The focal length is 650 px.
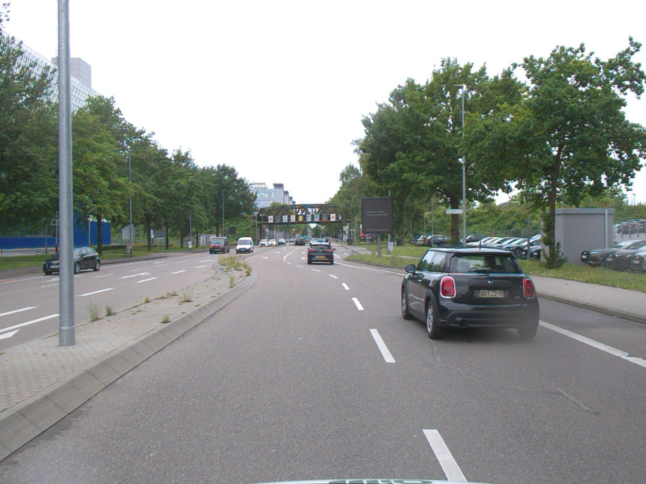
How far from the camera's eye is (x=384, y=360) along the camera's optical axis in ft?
26.7

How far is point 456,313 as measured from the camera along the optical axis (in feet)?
30.6

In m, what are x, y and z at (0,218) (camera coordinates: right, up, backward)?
(-28.93, 2.07, -59.56)

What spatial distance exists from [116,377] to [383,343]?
13.3ft

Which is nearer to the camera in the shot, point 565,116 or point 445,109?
point 565,116

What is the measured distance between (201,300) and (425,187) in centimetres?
2984

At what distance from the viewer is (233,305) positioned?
14.8 metres

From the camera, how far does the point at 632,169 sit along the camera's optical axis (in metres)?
24.6

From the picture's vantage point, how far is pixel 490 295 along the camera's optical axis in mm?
8927

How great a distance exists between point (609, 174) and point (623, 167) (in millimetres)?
662

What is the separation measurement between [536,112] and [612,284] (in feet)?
28.4

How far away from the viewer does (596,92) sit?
91.5 feet

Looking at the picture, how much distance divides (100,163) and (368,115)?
27241 millimetres

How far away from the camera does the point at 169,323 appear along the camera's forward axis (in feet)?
33.8

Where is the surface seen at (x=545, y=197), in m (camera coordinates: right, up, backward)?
(9.66, 1.84, -27.97)

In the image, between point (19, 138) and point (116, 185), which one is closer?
point (19, 138)

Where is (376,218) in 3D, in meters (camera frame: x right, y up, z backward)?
(4.21, 1.79, -51.27)

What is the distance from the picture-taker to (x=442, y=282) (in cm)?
938

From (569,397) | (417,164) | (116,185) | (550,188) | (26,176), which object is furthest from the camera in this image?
(116,185)

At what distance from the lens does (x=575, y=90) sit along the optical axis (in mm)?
25493

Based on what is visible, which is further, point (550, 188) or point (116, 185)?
point (116, 185)

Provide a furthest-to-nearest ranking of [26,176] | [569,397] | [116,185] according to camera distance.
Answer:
[116,185] → [26,176] → [569,397]

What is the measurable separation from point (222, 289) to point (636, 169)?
57.5 feet
